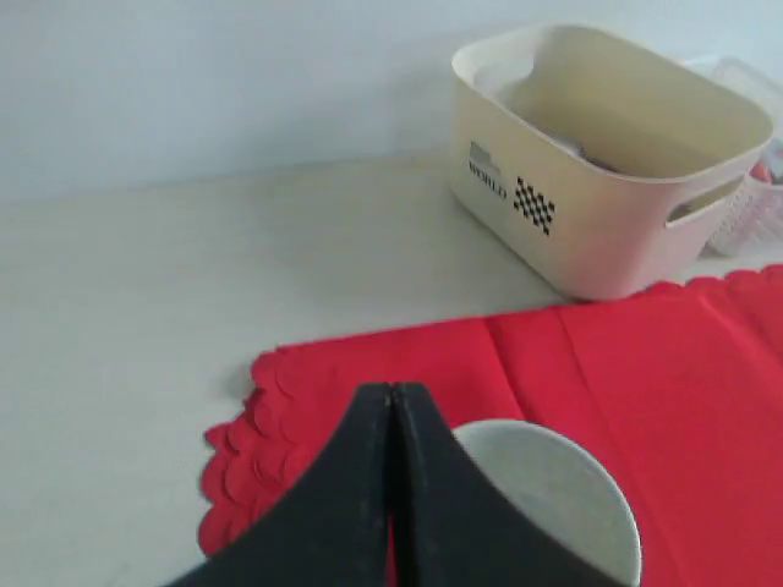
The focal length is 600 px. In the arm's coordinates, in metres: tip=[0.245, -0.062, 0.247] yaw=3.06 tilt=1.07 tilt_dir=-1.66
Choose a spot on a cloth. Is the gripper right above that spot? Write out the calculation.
Cloth: pixel (685, 405)
Where the gripper would land: below the picture
Gap right in the picture ≈ 0.217 m
Gap up in the picture ≈ 0.157 m
Picture right, in the arm's axes = (cos(yaw), sin(yaw)) = (cos(3.06), sin(3.06)) = (-0.997, 0.082)
Picture up, in the arm's axes = (-sin(yaw), cos(yaw)) = (-0.082, -0.997)
Move = gap right × picture right + gap up × picture up = 0.217 × (-0.997, 0.082) + 0.157 × (-0.082, -0.997) = (-0.229, -0.139) m
New position = tip + move = (0.245, -0.062) + (-0.229, -0.139) = (0.016, -0.201) m
Length of the move = √((-0.229)² + (-0.139)²) = 0.268 m
Lined up (within 0.02 m)? 0.268 ≥ 0.02, so no
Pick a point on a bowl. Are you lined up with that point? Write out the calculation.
Bowl: pixel (551, 491)
Where the gripper would land: below the picture
Gap right in the picture ≈ 0.106 m
Gap up in the picture ≈ 0.090 m
Picture right, in the arm's axes = (cos(yaw), sin(yaw)) = (cos(3.06), sin(3.06)) = (-0.997, 0.082)
Picture up, in the arm's axes = (-sin(yaw), cos(yaw)) = (-0.082, -0.997)
Move = gap right × picture right + gap up × picture up = 0.106 × (-0.997, 0.082) + 0.090 × (-0.082, -0.997) = (-0.113, -0.081) m
New position = tip + move = (0.245, -0.062) + (-0.113, -0.081) = (0.132, -0.143) m
Length of the move = √((-0.113)² + (-0.081)²) = 0.139 m
Lined up (within 0.02 m)? 0.139 ≥ 0.02, so no
